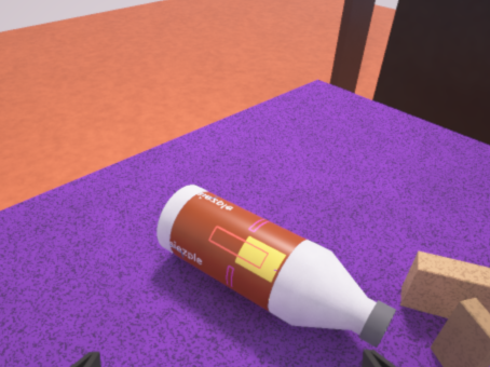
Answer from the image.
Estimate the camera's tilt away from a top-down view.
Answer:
54°.
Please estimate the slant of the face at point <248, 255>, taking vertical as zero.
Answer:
50°.
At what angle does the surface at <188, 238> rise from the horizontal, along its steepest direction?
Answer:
61°.
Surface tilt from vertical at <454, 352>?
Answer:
0°.
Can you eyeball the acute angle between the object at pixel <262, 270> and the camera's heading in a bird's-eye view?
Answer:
56°.
